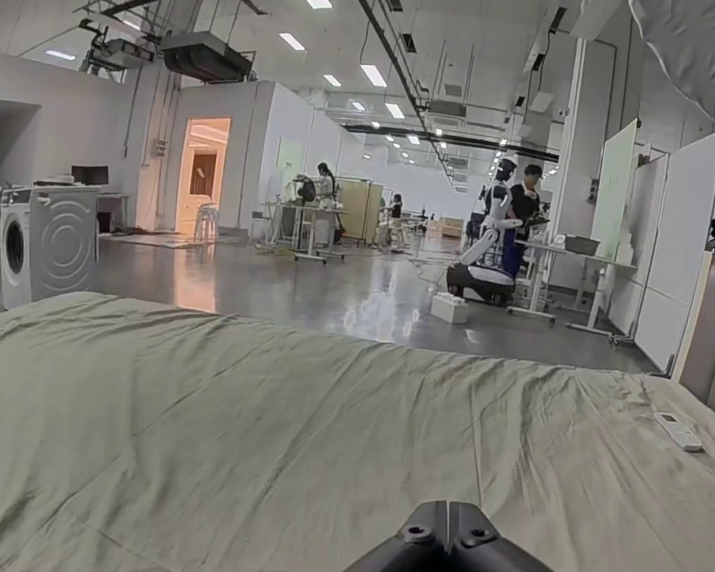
**The point at x=342, y=310 and the point at x=105, y=296: which one is nearer to the camera?
A. the point at x=342, y=310 B. the point at x=105, y=296**
B

**I'd like the distance from the camera to the point at x=451, y=141.
A. 7.07 metres B. 3.75 metres**
A

**How long would a straight line from the point at x=451, y=141 to the point at x=628, y=311 be?
A. 7.34 metres B. 4.99 metres C. 15.89 metres D. 10.80 metres**
B

**what is distance between the point at x=479, y=15 and the point at x=144, y=169
A. 45.45 metres B. 12.52 metres C. 23.86 metres D. 6.57 metres**
D

**What's the distance between the point at x=677, y=383 and the point at x=105, y=296?
A. 3.70 metres B. 7.89 metres C. 1.73 metres**
C

**I need to know: is the point at x=479, y=15 over 4.2 metres from the camera?
A. No B. Yes**
B

